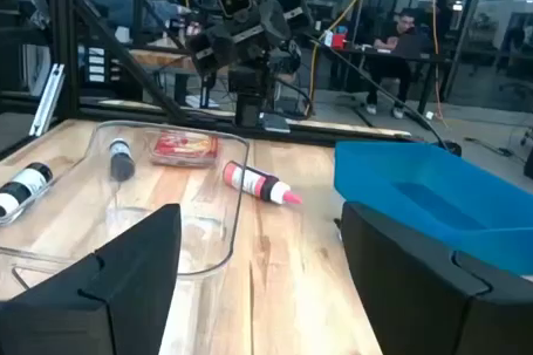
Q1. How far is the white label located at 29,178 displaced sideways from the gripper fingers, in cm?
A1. 25.1 to the left

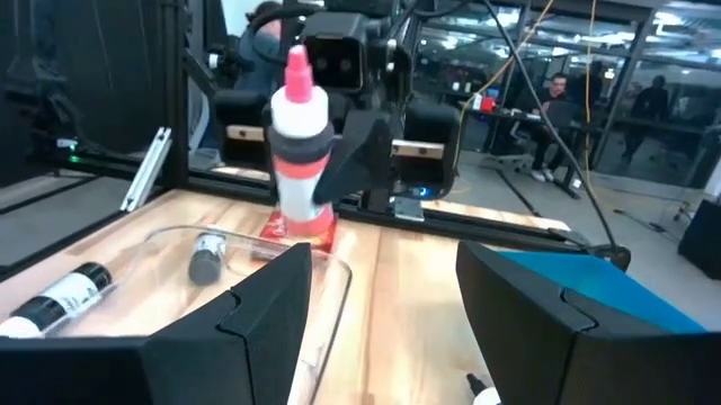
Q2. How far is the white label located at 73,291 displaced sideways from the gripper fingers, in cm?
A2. 26.9 to the left

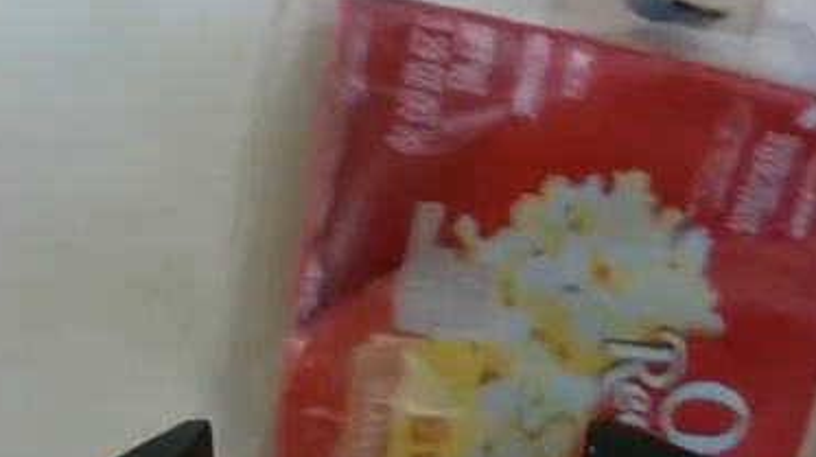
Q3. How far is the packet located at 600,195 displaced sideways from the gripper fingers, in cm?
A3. 3.1 to the right

